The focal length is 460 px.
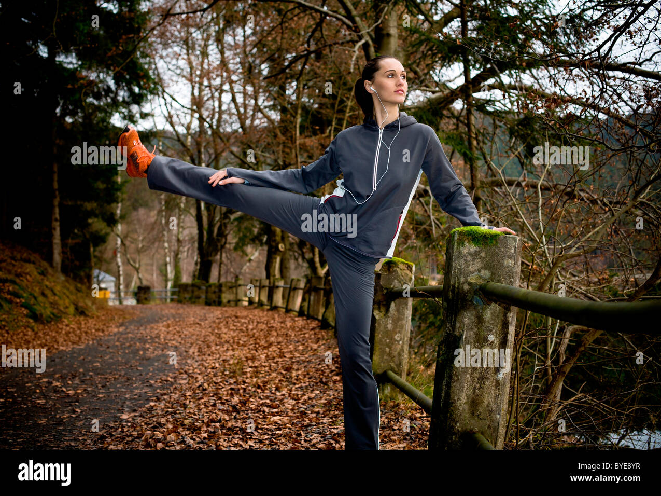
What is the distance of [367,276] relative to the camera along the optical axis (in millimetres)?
2585

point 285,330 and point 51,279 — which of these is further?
point 51,279

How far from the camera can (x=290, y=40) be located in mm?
11552

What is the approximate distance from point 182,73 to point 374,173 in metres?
18.1

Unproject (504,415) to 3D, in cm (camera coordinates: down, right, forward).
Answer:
(71, 73, 195)

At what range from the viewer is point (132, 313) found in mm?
16637

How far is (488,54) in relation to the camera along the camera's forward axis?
4.79 metres

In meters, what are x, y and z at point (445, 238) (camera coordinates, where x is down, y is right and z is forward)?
(-0.13, 1.65, 6.65)

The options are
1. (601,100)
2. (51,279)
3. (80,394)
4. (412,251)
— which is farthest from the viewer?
(51,279)

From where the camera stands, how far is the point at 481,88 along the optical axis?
6.25 m

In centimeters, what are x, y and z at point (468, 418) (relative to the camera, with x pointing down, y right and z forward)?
(71, 58, 193)

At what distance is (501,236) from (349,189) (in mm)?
985

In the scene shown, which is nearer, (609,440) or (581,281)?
(609,440)

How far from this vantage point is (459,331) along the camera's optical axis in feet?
6.36

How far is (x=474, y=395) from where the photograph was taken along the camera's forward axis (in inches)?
76.0

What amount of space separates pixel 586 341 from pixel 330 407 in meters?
2.27

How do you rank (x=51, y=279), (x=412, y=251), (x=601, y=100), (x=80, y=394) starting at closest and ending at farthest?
(x=601, y=100), (x=80, y=394), (x=412, y=251), (x=51, y=279)

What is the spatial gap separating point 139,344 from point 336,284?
758 cm

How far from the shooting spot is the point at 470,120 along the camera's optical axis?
231 inches

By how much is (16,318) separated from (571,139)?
9.98m

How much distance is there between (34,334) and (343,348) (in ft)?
28.4

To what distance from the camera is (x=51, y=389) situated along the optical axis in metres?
5.29

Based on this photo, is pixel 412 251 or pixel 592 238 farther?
pixel 412 251
